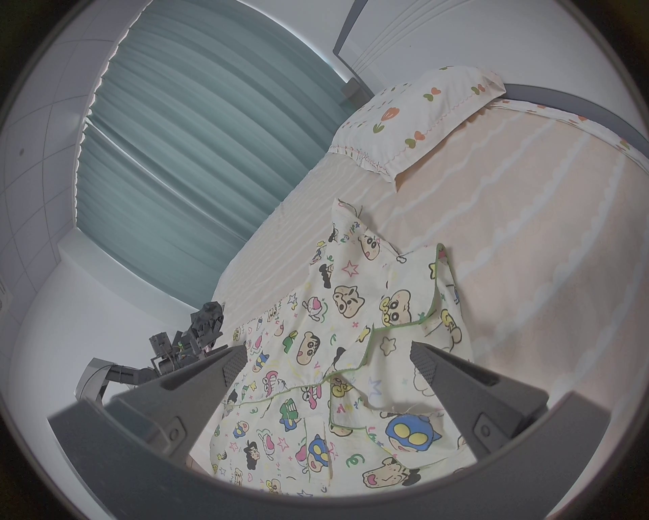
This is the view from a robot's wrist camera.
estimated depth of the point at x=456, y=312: 14.6 cm.
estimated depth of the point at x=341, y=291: 26.5 cm.
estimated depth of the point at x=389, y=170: 30.3 cm.
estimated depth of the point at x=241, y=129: 108.6 cm.
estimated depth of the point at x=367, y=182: 42.3 cm.
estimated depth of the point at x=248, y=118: 105.0 cm.
